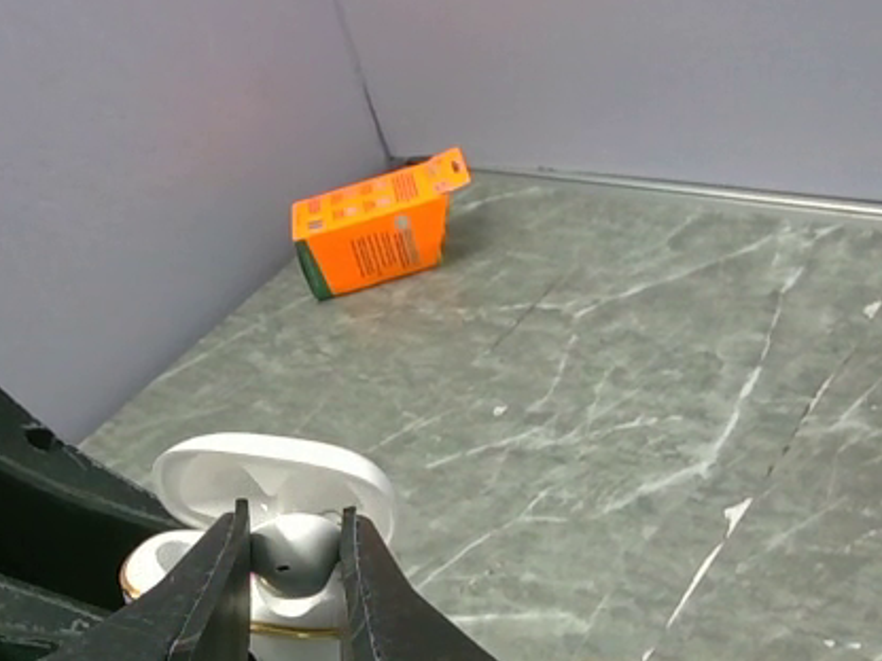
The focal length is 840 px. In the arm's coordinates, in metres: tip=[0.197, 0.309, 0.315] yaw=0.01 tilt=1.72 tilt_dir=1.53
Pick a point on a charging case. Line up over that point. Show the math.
Charging case: at (278, 473)
Spot straight below the gripper: (302, 546)
Error right in the picture ~ -0.004 m
Error up in the picture ~ 0.019 m
Picture right, in the arm's axes = (cos(yaw), sin(yaw)) = (cos(0.01), sin(0.01)) = (1.000, 0.010)
Picture up, in the arm's axes = (-sin(yaw), cos(yaw)) = (-0.010, 1.000)
Move = error right * picture right + error up * picture up = -0.004 * (1.000, 0.010) + 0.019 * (-0.010, 1.000) = (-0.004, 0.019) m
Goal = tip + move = (0.197, 0.309) + (-0.004, 0.019) = (0.193, 0.328) m
Length of the move = sqrt((-0.004)**2 + 0.019**2) = 0.019 m
Lined up to begin with (within 0.02 m)? 0.019 < 0.02, so yes
